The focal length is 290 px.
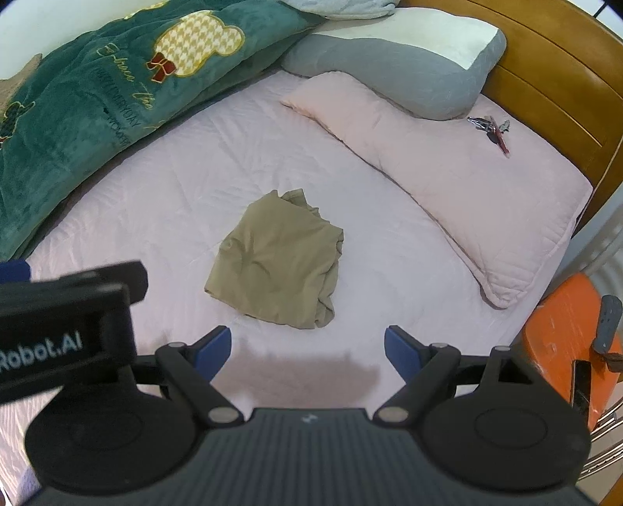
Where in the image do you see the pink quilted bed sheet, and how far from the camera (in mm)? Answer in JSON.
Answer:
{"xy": [164, 187], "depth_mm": 528}

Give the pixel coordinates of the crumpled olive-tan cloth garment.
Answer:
(277, 269)

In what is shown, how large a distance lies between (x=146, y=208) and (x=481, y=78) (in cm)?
75.8

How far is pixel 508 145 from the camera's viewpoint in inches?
18.55

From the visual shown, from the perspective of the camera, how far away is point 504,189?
43.3 centimetres

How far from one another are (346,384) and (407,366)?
27.1cm

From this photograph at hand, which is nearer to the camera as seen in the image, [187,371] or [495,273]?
[187,371]

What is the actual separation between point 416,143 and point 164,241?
0.505m

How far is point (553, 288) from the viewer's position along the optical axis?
0.504 metres

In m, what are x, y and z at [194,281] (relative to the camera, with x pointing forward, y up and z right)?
(0.424, -0.024, -0.188)

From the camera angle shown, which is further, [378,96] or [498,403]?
[378,96]

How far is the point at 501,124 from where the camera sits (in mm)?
501

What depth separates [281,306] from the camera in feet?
1.235

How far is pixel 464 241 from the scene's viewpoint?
0.441 m

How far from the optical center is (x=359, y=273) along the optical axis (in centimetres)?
43.5

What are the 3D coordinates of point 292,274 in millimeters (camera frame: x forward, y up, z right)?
(373, -10, -29)

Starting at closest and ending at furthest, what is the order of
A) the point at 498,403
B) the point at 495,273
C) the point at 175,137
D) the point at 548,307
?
the point at 498,403 < the point at 495,273 < the point at 548,307 < the point at 175,137

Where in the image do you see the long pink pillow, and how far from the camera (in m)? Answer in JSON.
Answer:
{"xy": [448, 175], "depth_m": 0.467}

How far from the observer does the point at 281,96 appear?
2.260 feet

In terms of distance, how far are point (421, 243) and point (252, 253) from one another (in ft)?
0.908
